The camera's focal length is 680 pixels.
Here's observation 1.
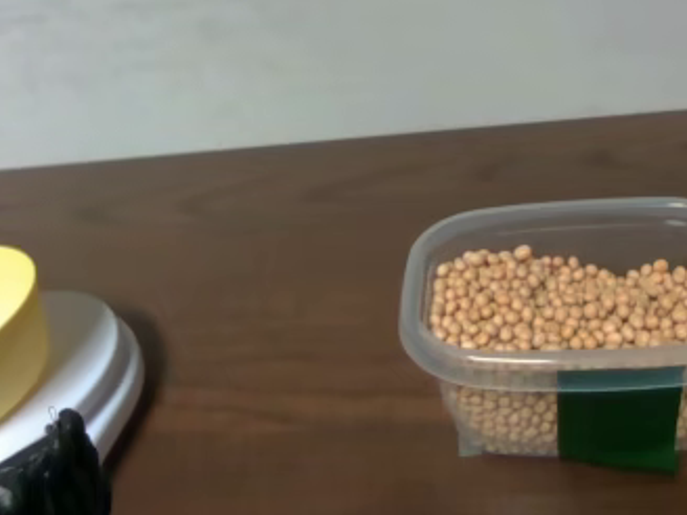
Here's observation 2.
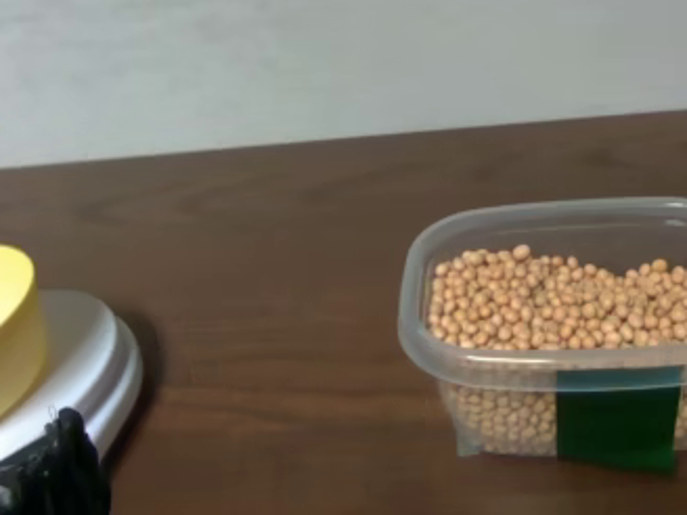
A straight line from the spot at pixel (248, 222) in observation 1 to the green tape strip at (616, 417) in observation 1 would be 33.0 cm long.
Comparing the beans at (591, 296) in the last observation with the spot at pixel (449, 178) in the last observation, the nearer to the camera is the beans at (591, 296) in the last observation.
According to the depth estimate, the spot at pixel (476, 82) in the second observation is 57.8 cm from the camera.
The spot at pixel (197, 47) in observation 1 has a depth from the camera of 60.3 cm.
